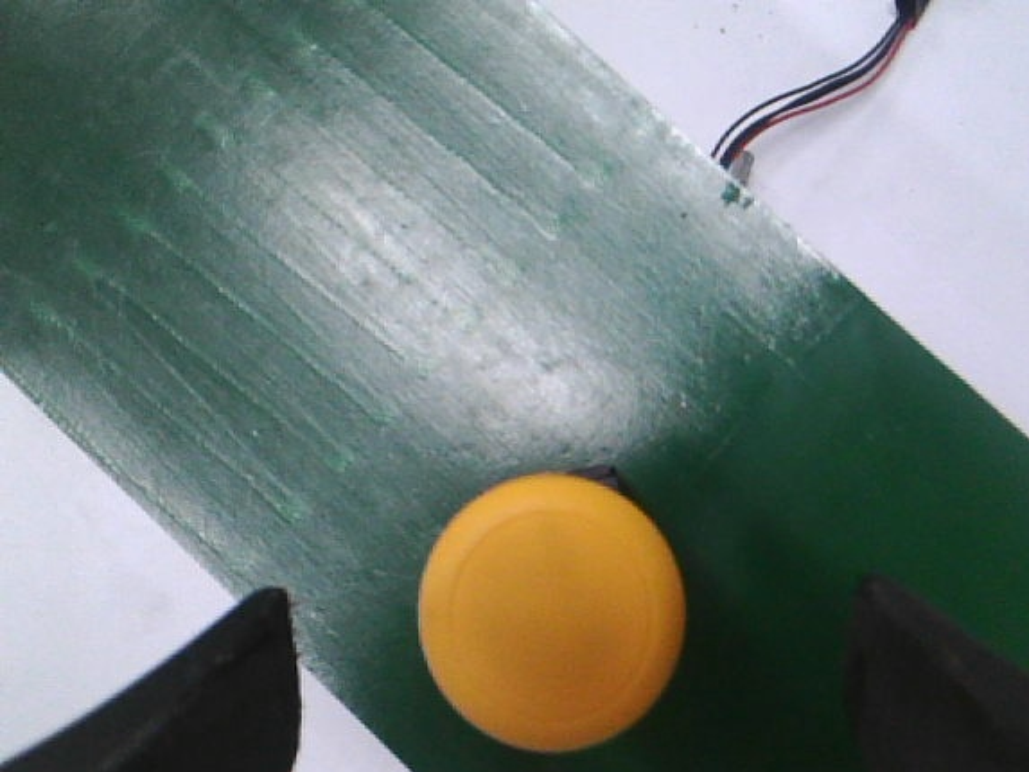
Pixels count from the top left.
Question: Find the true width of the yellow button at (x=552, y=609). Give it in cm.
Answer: 3.7 centimeters.

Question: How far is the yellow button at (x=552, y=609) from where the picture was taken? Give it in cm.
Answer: 12.0 centimeters.

